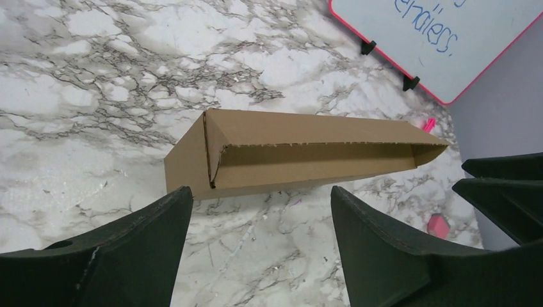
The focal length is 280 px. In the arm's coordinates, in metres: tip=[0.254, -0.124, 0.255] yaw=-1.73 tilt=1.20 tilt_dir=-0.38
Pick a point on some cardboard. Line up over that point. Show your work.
Cardboard: at (246, 153)
Spot straight below the gripper: (173, 216)
Offset right in the picture ≈ 0.021 m
Offset up in the picture ≈ 0.042 m
Picture right, in the arm's axes = (cos(yaw), sin(yaw)) = (cos(-1.73), sin(-1.73)) = (-0.159, -0.987)
Picture up, in the arm's axes = (-sin(yaw), cos(yaw)) = (0.987, -0.159)
Move = offset right · picture right + offset up · picture up = 0.021 · (-0.159, -0.987) + 0.042 · (0.987, -0.159) = (0.038, -0.027) m
Goal = tip + move = (0.254, -0.124) + (0.038, -0.027) = (0.292, -0.151) m
Length of the move = √(0.038² + (-0.027)²) = 0.047 m
Lined up to begin with (within 0.02 m)? 0.047 ≥ 0.02, so no
